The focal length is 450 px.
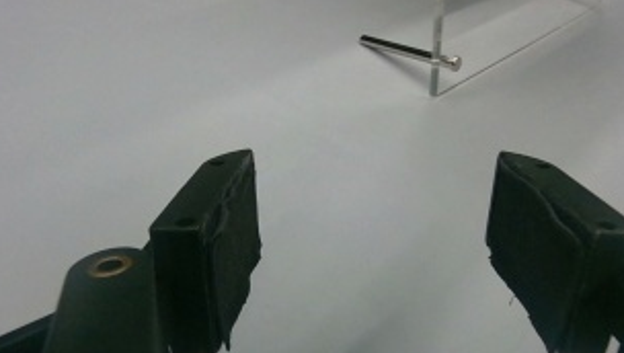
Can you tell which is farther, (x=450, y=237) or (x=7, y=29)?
(x=7, y=29)

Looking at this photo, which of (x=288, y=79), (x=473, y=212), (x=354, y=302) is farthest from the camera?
(x=288, y=79)

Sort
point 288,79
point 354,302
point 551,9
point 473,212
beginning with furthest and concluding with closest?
1. point 551,9
2. point 288,79
3. point 473,212
4. point 354,302

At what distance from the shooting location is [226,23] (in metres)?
0.29

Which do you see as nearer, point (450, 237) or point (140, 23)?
point (450, 237)

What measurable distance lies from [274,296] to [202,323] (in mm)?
79

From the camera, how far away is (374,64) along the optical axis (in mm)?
266

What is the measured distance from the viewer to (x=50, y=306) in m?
0.14

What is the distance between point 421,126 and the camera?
22.0 cm

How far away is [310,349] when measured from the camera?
12.9 cm

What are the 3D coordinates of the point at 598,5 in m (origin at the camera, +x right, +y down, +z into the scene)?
(0.255, -0.152, 0.384)

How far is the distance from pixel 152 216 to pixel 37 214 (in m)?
0.04

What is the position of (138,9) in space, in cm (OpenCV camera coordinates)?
(-11.0, -10.6, 29.9)

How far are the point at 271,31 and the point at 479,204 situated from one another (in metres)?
0.18

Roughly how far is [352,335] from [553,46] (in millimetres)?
274

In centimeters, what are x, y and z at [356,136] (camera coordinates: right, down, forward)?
(2.1, -1.9, 21.1)

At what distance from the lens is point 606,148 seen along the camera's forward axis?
0.714 ft

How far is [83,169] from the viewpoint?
18.3cm

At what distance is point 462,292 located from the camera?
147 millimetres

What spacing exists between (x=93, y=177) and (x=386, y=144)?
124 mm

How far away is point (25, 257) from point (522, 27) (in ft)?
1.10

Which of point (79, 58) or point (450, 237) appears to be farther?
point (79, 58)

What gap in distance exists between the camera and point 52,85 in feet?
0.74
